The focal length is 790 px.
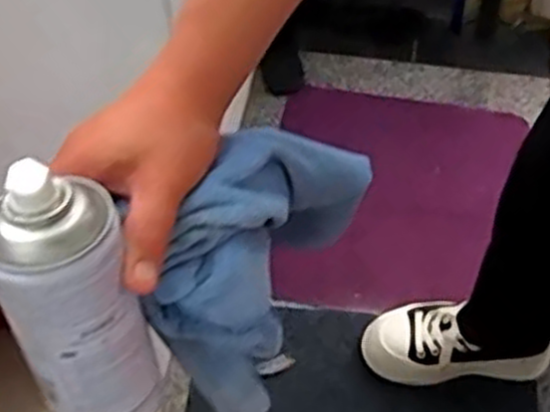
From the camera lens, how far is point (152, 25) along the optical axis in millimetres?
857

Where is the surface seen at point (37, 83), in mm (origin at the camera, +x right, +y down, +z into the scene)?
(-226, -117, 771)

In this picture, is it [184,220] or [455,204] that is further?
[455,204]

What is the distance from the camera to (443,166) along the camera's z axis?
1276 mm

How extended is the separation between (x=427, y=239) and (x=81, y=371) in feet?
2.916

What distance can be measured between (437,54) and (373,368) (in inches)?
24.95

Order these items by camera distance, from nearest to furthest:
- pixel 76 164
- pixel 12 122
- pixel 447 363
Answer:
pixel 76 164
pixel 12 122
pixel 447 363

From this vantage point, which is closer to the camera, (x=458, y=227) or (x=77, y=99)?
(x=77, y=99)

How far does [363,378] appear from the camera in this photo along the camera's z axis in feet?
3.586

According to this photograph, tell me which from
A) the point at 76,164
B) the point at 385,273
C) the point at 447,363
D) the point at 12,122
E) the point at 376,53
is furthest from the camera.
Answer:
the point at 376,53

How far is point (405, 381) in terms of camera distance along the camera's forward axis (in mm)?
1052

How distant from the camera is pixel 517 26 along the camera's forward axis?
1.361 meters

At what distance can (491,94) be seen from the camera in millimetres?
1310

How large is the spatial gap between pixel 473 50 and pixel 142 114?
1104 mm

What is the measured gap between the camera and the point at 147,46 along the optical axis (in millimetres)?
861

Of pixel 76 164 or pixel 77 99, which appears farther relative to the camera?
pixel 77 99

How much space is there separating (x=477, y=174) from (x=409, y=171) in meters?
0.111

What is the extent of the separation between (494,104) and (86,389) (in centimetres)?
103.2

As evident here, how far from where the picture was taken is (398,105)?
1.328 metres

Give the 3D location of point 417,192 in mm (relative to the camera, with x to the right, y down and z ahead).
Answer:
(231, -22, 1267)

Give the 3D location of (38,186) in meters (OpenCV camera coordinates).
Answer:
(-0.106, -0.009, 0.364)

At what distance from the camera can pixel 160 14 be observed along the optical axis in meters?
0.857
